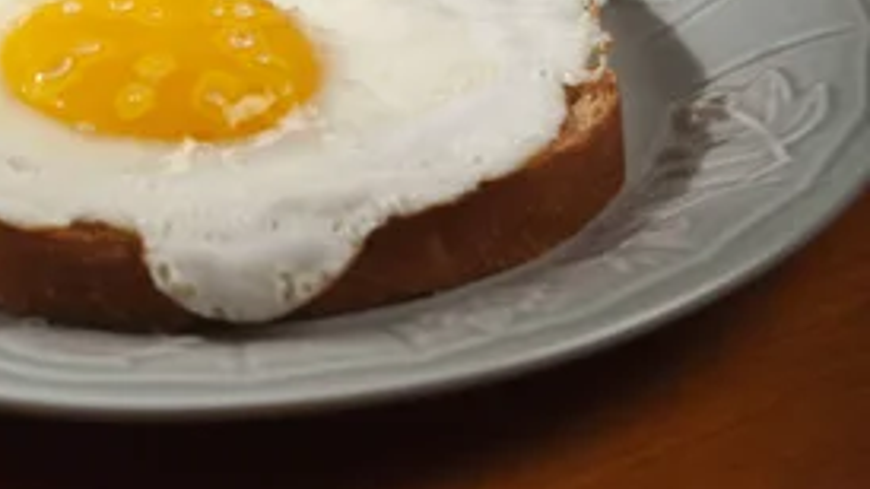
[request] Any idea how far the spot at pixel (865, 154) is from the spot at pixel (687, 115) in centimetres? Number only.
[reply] 3.9
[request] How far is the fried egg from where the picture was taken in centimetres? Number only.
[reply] 63.0
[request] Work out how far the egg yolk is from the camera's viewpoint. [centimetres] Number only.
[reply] 62.8
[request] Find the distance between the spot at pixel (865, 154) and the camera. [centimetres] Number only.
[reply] 62.4
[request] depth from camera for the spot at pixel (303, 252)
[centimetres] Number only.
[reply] 60.8
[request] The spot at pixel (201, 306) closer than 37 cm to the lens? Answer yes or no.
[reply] no
